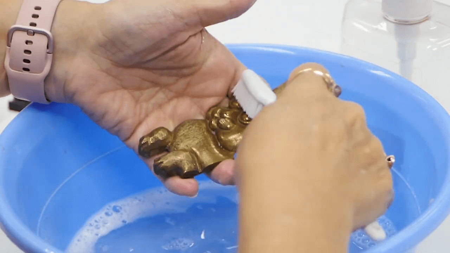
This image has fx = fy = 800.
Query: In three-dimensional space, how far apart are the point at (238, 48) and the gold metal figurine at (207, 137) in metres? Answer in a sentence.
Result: As the crow flies, the point at (238, 48) to the gold metal figurine at (207, 137) is 0.101 meters.
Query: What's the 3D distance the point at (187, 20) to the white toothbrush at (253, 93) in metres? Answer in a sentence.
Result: Between the point at (187, 20) and the white toothbrush at (253, 93), the distance is 0.075 meters.
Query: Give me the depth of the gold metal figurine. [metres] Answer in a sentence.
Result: The distance from the camera to the gold metal figurine is 0.553 meters.
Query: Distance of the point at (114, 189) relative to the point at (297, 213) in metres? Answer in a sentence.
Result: The direct distance between the point at (297, 213) and the point at (114, 189) works out to 0.274 meters.
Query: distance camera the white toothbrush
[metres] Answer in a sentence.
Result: The camera depth at the white toothbrush is 0.513 meters.
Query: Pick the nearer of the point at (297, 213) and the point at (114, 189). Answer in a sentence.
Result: Between the point at (297, 213) and the point at (114, 189), the one that comes first in depth is the point at (297, 213).
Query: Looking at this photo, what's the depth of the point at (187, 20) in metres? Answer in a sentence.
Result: Measured from the camera, the point at (187, 20) is 0.547 meters away.
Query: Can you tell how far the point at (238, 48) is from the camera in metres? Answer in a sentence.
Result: Seen from the camera, the point at (238, 48) lies at a depth of 0.624 meters.
